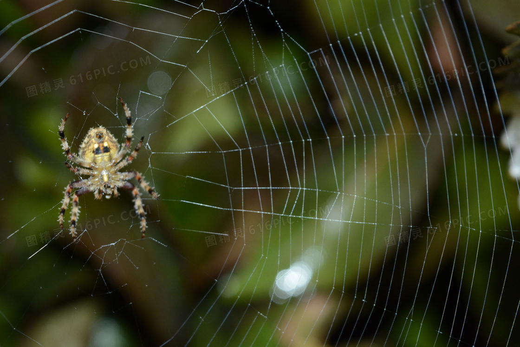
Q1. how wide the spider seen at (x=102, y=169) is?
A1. 1.5 cm, roughly.

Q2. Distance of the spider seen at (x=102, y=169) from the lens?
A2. The depth is 7.0 cm.

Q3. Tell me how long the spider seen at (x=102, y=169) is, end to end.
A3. That's around 2.5 cm.

